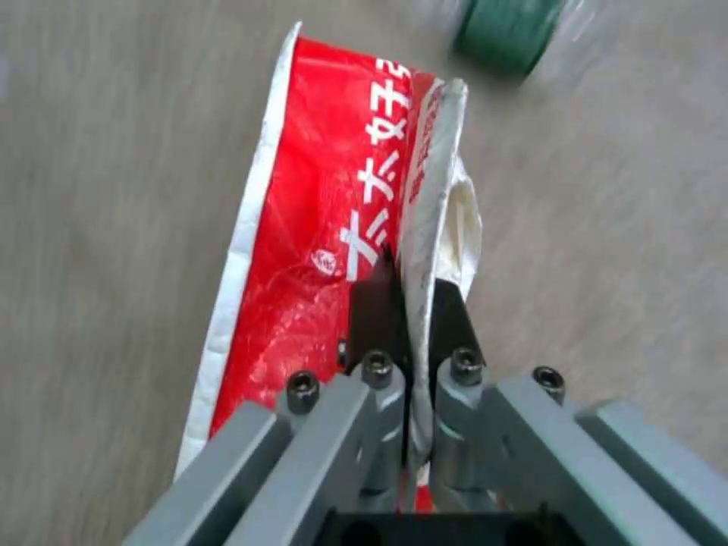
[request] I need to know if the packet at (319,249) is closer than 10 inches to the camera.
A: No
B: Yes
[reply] B
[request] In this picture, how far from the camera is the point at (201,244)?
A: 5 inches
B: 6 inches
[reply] B
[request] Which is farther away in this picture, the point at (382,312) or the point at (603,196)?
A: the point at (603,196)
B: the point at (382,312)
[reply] A
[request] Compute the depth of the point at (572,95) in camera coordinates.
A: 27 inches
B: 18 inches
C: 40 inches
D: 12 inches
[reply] D
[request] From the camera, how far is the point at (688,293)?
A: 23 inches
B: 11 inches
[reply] B
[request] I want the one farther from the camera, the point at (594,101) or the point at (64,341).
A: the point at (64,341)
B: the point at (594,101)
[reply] B
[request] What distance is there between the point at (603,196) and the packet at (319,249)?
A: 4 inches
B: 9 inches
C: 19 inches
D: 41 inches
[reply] B
